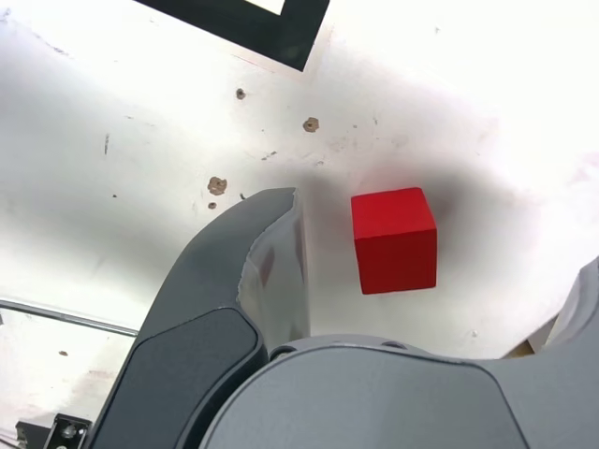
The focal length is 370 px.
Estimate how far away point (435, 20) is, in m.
0.157
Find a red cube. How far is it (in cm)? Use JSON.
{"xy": [393, 239], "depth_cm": 17.5}
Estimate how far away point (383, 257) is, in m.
0.181
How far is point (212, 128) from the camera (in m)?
0.191
